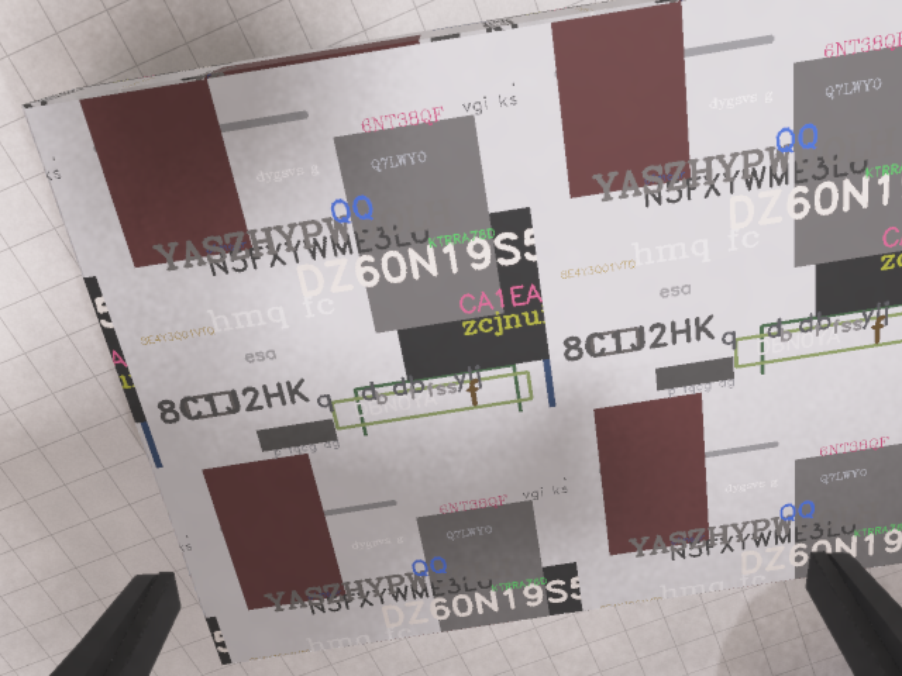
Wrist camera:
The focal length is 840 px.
Q: What is the separation between the fingertips and the box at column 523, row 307? (Unit: cm) Round it.
A: Roughly 10 cm.
Q: The surface at column 429, row 207 is how far from the camera? (Unit: cm) Round it.
A: About 20 cm from the camera.
Q: Which way, and how far, should the hand shift sideways to be centered on the surface at column 833, row 652? (Unit: cm) Round it.
A: It comes to 12 cm right.
Q: For the tool to point directly at the surface at column 429, row 207, does it move up or down in the camera picture?
A: Up, in its own frame.
Q: How far forward, along the gripper's axis, is the surface at column 392, row 331 from the tips of the jaws? (Unit: cm) Round it.
A: It's 10 cm.
